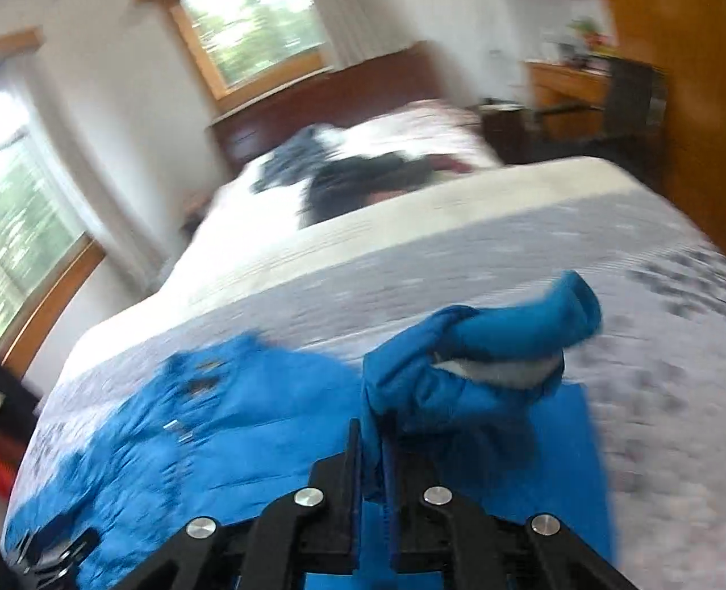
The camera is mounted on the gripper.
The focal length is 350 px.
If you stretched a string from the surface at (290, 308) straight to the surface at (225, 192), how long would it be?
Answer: 232.1 cm or so.
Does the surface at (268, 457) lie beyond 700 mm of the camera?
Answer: No.
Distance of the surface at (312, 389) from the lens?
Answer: Estimated at 32.3 cm.
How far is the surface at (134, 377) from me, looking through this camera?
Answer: Close to 51.2 cm.
